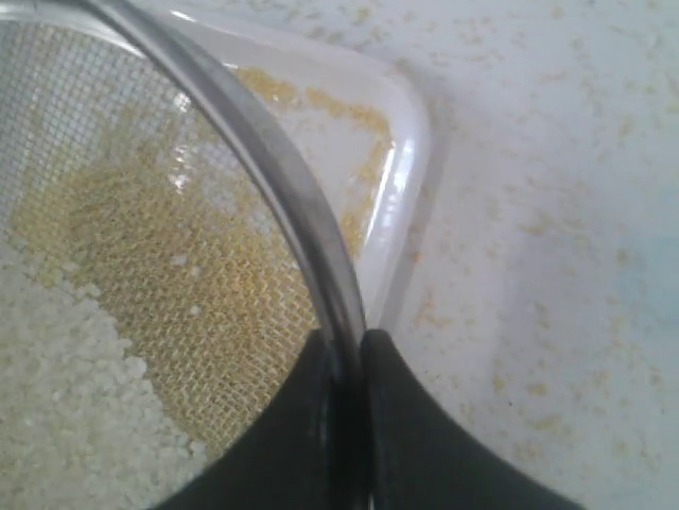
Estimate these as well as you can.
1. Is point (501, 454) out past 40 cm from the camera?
no
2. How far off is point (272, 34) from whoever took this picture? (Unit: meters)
0.202 m
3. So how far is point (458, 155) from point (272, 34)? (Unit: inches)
3.4 in
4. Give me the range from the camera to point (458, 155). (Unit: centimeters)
19.7 cm
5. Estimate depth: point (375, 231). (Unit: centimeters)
20.6 cm
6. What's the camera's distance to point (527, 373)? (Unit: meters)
0.206 m
